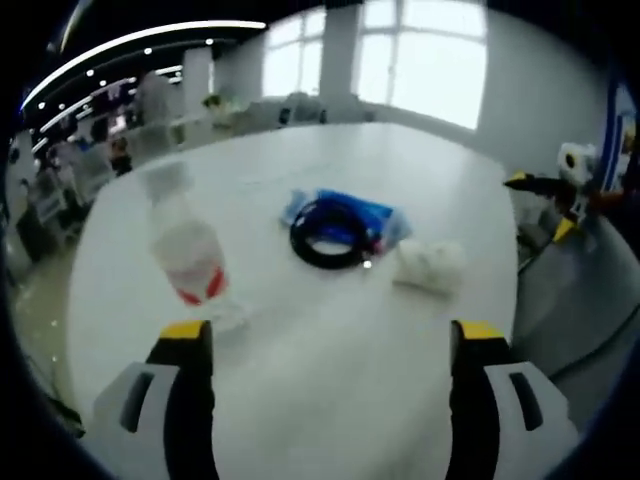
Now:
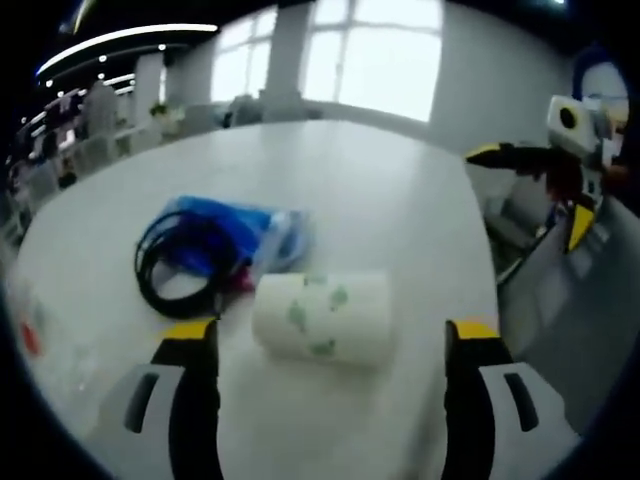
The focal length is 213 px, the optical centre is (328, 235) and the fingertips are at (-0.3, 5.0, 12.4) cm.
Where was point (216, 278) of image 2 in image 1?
[357, 244]
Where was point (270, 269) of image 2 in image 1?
[389, 241]
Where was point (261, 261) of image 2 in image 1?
[385, 236]
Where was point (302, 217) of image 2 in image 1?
[400, 212]
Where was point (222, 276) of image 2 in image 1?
[362, 243]
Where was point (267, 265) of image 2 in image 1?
[387, 238]
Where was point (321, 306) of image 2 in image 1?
[435, 256]
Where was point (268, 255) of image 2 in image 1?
[388, 233]
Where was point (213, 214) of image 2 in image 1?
[348, 203]
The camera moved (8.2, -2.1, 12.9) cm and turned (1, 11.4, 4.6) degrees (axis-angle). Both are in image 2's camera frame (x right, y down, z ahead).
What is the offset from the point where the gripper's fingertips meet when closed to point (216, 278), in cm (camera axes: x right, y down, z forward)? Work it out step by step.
Same point in image 1: (357, 244)
Lens distortion: too large to triangulate
Depth: about 15.8 cm
Right of the camera: about -9.4 cm
Down from the camera: about 3.6 cm
From the fingertips = (right, down, depth) - fingertips = (-9.4, 3.6, 15.8) - (-0.3, 5.0, 12.4) = (-9.1, -1.4, 3.4) cm
If I closed now, would that point be between the fingertips? no
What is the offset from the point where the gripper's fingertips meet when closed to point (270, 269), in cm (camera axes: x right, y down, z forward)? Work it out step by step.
Same point in image 1: (389, 241)
Lens distortion: small
With the camera's turn undone = (389, 241) rotated by (-1, -11.4, -4.6) degrees = (346, 241)
Disparity in x = 346 - 270 = 76 px
Pixels from centre = 346 - 328 = 18 px
Depth = (focal length * move right - pixels from centre * move ahead) / disparity = (213 * 8.2 - 18 * 12.9) / 76 = (1746.6 - 232.2) / 76 = 1514.4 / 76 = 19.9 cm
Right of the camera: about -5.6 cm
Down from the camera: about 3.3 cm
From the fingertips = (right, down, depth) - fingertips = (-5.6, 3.3, 19.9) - (-0.3, 5.0, 12.4) = (-5.3, -1.7, 7.5) cm
If I closed now, would that point be between the fingertips? no
